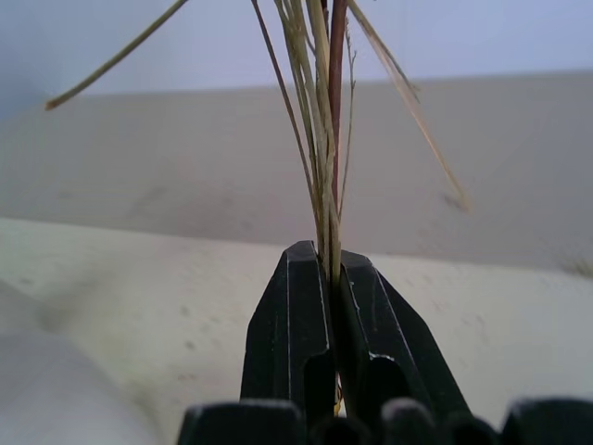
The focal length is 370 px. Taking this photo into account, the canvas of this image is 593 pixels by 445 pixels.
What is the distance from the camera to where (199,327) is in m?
0.31

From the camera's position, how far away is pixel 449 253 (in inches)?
13.32

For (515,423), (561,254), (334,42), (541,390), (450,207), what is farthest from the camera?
(450,207)

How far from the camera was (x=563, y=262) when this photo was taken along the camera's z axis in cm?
31.0

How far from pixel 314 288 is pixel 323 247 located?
0.038 ft

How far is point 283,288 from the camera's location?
7.2 centimetres

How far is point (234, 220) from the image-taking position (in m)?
0.42

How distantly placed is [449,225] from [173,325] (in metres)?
0.28

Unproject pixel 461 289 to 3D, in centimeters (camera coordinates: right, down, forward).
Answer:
(14.2, 5.8, 30.5)

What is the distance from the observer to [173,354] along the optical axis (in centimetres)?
29.4

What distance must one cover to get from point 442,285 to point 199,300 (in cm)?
21.6

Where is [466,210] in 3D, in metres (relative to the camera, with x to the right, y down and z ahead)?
(0.181, -0.010, 0.380)

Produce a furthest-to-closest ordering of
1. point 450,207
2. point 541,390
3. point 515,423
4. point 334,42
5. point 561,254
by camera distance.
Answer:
point 450,207 > point 561,254 > point 541,390 > point 334,42 > point 515,423

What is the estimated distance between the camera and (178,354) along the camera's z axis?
294 mm

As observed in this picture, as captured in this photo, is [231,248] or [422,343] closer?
[422,343]

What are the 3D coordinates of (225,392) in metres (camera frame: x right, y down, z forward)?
(-0.048, 0.124, 0.263)

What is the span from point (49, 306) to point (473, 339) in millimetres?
386

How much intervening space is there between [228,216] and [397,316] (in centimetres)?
37.7

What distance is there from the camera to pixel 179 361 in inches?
11.37

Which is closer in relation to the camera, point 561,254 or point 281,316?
point 281,316

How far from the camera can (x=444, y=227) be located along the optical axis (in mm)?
366

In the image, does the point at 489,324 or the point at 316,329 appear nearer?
the point at 316,329
